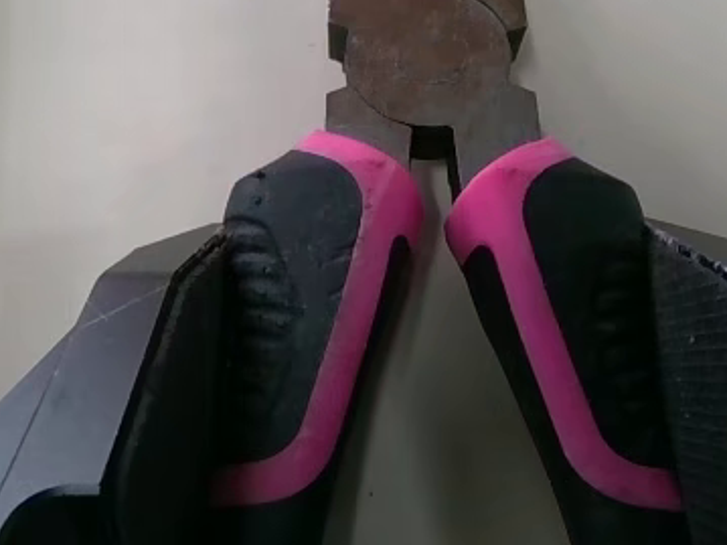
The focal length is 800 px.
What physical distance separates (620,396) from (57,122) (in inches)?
3.03

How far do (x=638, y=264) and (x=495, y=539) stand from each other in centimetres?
3.5

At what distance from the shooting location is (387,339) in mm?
101

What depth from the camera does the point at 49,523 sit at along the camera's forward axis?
0.057m

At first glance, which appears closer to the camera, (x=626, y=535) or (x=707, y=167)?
(x=626, y=535)

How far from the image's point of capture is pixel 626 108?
4.40 inches

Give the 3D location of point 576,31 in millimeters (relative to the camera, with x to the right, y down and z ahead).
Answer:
(32, -36, 116)

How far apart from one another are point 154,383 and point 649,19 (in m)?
0.093

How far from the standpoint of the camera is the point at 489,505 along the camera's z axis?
9.3 centimetres

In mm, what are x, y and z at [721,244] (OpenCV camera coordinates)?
(35, -3, 78)

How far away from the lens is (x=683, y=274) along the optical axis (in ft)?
0.247

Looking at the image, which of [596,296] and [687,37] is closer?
[596,296]

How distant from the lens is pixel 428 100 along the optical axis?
9.3cm

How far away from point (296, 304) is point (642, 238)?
1.44 inches

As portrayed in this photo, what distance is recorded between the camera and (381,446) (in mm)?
95

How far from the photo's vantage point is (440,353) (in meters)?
0.101

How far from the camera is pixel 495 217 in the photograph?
8.3 cm

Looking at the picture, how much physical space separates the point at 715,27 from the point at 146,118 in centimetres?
8.5

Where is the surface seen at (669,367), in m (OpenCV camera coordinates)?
(0.029, 0.009, 0.077)

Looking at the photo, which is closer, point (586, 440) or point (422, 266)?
point (586, 440)
